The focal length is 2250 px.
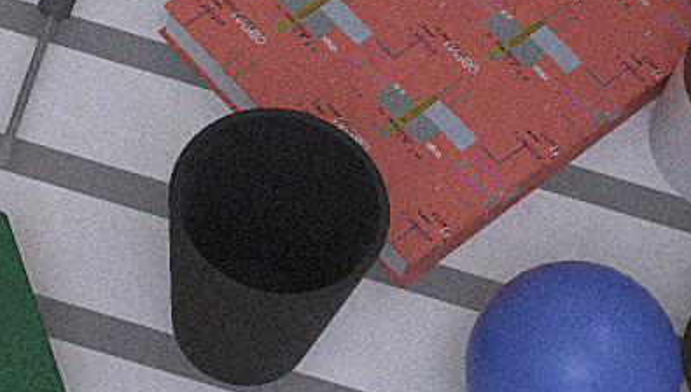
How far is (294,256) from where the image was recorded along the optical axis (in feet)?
2.366

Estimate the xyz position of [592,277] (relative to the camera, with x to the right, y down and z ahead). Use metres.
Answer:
(0.074, 0.024, 0.683)

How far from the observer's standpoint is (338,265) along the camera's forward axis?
69.7 cm

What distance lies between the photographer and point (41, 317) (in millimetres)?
684

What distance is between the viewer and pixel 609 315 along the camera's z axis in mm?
673

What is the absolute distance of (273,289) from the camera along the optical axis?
72.8 centimetres

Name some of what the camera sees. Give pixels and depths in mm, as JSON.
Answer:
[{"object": "book", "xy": [464, 13], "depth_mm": 780}, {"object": "cup", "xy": [268, 235], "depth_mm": 720}]

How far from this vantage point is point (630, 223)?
770mm

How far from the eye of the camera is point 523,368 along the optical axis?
0.671m

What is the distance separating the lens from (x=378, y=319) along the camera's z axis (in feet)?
2.408
